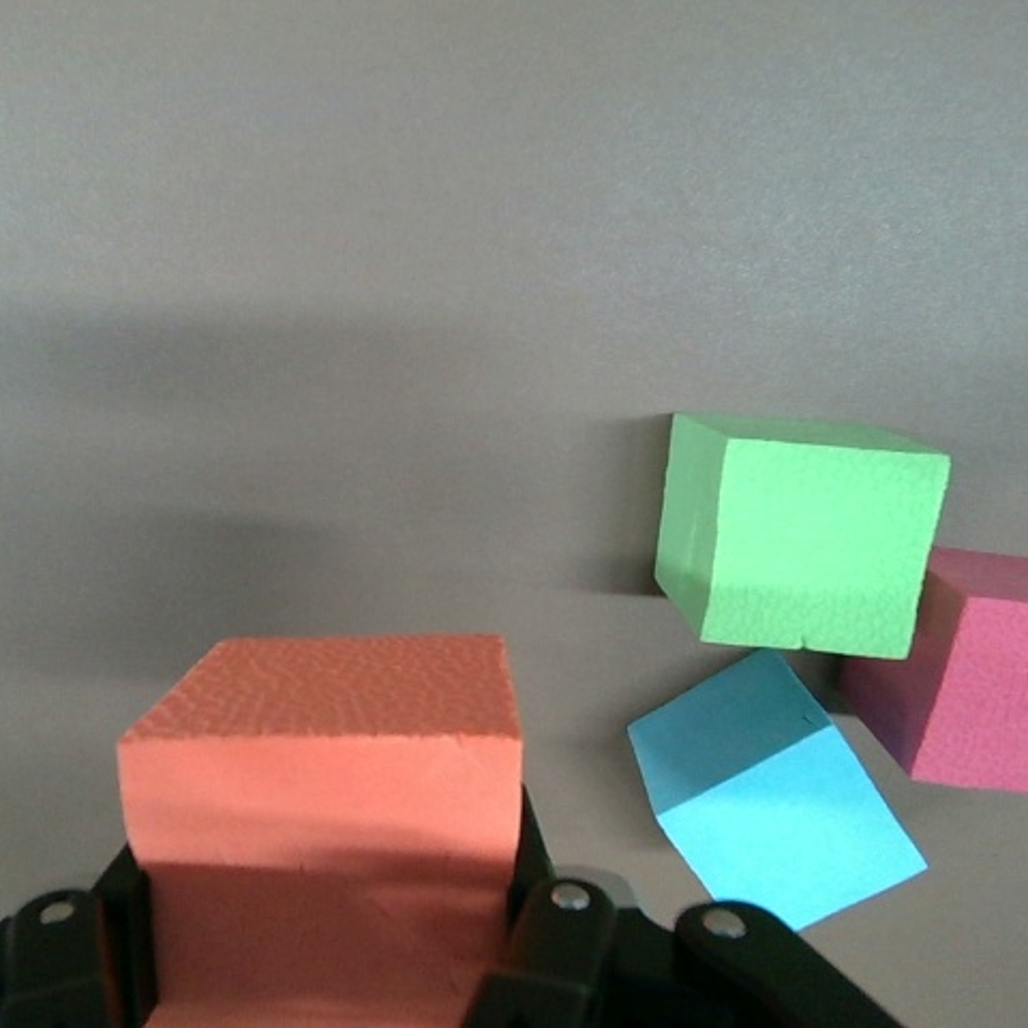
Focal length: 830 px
Estimate the true distance between the green block near (804, 532) and the crimson block near (990, 673). Answer in a sentence.
Answer: The real-world distance between the green block near (804, 532) and the crimson block near (990, 673) is approximately 6.8 cm.
Let's figure out how wide the light blue block near (772, 789) is. Tell me briefly.
Answer: The light blue block near (772, 789) measures 6.2 cm across.
